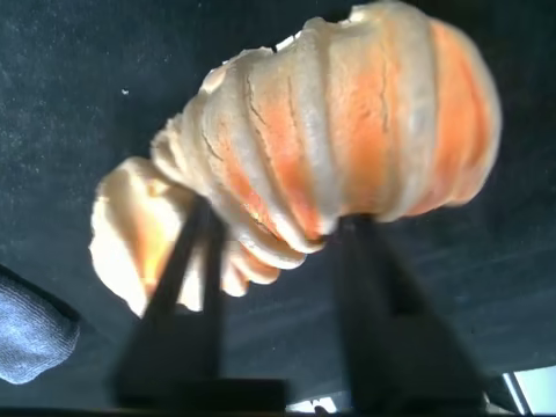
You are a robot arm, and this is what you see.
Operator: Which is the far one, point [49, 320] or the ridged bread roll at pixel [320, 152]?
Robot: point [49, 320]
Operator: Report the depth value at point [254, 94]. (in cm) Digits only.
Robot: 8.6
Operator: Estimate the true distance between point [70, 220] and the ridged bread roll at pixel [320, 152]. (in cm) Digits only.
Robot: 11.8
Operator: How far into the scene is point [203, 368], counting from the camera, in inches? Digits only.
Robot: 2.5
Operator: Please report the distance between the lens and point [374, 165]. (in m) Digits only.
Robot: 0.086
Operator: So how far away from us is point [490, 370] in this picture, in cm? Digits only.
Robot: 26.1
